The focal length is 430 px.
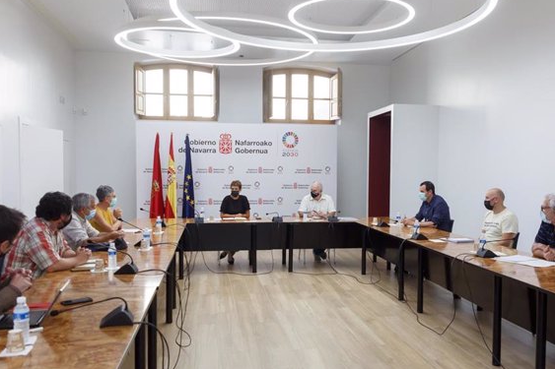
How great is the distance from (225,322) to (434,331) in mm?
1768

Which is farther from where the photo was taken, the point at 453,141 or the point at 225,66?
the point at 225,66

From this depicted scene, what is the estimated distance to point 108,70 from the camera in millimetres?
7830

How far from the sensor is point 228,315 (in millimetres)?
3904

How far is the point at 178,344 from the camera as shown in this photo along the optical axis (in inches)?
128

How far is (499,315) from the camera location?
2887 mm

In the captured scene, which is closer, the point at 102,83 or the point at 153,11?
the point at 153,11

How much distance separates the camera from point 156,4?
20.5 ft

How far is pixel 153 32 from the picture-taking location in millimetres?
6685

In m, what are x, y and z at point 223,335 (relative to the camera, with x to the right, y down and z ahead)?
(-0.44, 1.21, 3.44)

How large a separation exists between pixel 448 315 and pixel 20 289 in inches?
139

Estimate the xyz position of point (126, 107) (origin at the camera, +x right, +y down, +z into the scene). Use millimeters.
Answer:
(-2799, -1426, 7899)

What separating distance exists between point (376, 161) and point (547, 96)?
11.1 feet

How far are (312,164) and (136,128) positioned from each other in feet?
10.5

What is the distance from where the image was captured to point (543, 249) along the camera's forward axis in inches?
129

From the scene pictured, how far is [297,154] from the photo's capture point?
307 inches

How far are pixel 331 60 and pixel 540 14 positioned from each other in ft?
13.4

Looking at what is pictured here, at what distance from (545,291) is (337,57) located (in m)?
6.44

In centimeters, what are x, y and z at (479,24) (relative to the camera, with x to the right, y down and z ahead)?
(272, -216, 577)

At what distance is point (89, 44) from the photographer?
7.39 metres

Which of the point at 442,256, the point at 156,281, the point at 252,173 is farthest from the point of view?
the point at 252,173

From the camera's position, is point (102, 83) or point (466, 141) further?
point (102, 83)

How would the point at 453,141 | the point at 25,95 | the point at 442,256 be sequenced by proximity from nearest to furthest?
the point at 442,256 → the point at 25,95 → the point at 453,141
